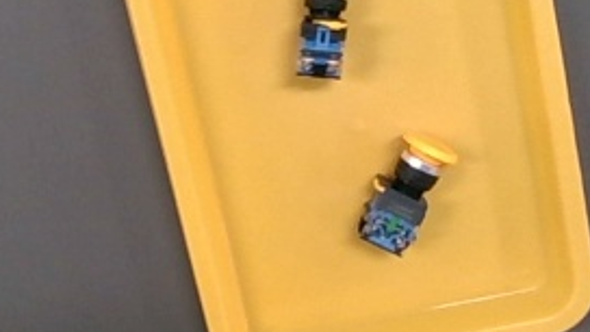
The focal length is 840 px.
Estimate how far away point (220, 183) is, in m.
0.601
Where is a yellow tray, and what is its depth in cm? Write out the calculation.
Position in the image: (276, 152)
Edges: (166, 152), (562, 75)
Size in the image = sqrt((562 - 166)^2 + (152 - 75)^2) = 403 px
Actual size ≈ 26.6 cm
Depth = focal length * actual size / size in the image = 840 * 26.6 / 403 = 55.4 cm
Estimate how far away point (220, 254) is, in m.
0.597
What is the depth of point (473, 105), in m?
0.573
